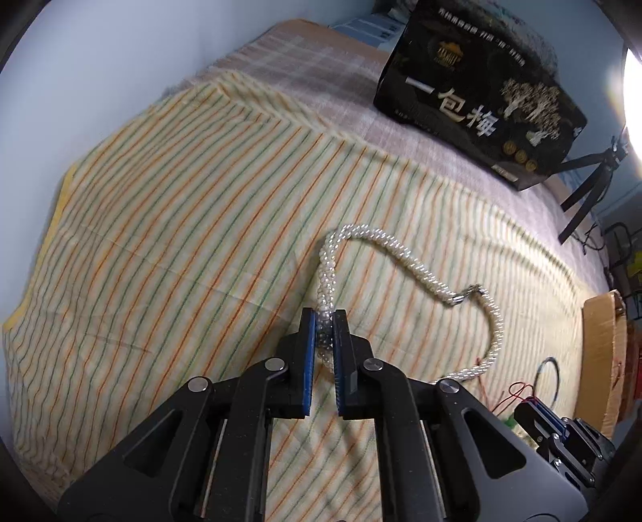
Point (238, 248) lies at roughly 137 millimeters from the camera.
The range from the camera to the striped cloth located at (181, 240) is 130 millimeters.
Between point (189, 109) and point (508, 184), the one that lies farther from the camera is point (508, 184).
